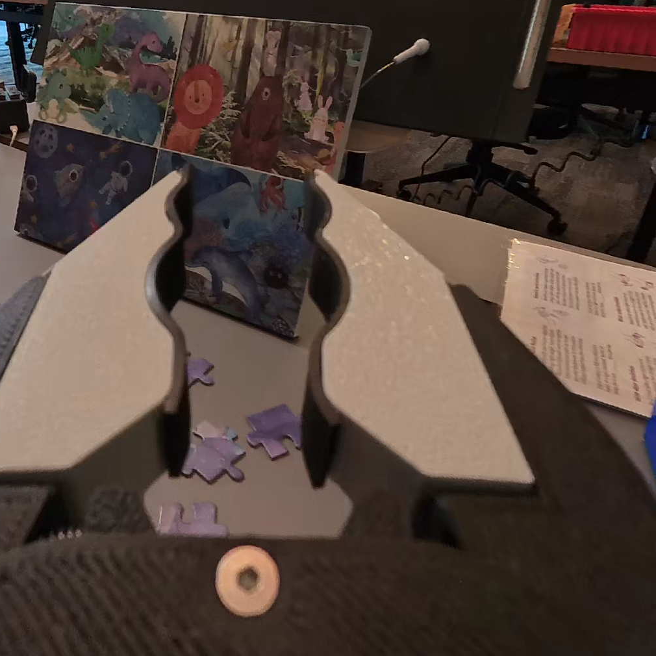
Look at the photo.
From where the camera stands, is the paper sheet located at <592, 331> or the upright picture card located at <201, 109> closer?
the upright picture card

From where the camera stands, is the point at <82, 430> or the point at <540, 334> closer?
the point at <82, 430>

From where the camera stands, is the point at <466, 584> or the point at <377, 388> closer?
the point at <466, 584>

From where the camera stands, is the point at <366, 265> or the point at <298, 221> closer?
the point at <366, 265>

